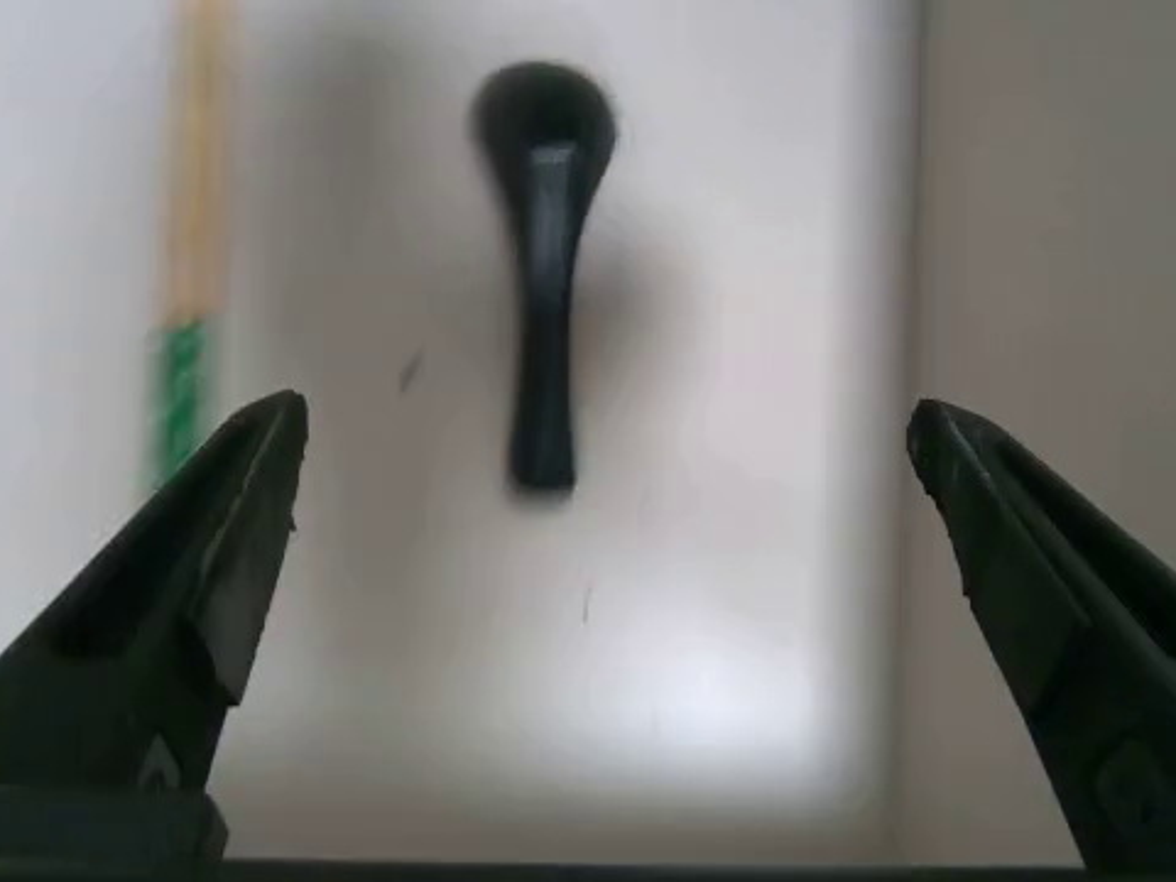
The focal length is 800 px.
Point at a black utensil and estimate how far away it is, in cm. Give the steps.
Pixel: (545, 118)
Endpoints: (545, 64), (545, 491)
Size in the image = 491 - 64 = 427 px
Actual size ≈ 14.8 cm
Depth = focal length × actual size / size in the image = 800 × 14.8 / 427 = 27.7 cm
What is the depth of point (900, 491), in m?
0.28
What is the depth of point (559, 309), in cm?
27.0
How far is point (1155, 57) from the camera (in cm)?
18.6
